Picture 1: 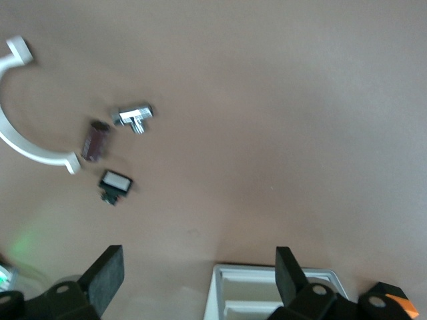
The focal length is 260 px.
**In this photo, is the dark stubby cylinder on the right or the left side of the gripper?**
Left

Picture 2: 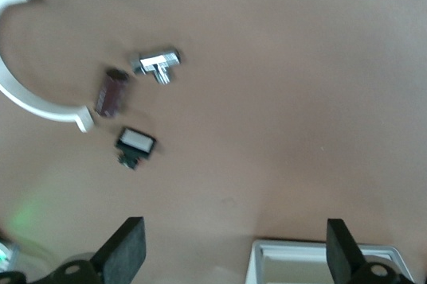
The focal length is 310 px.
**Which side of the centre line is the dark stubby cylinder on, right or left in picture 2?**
Left

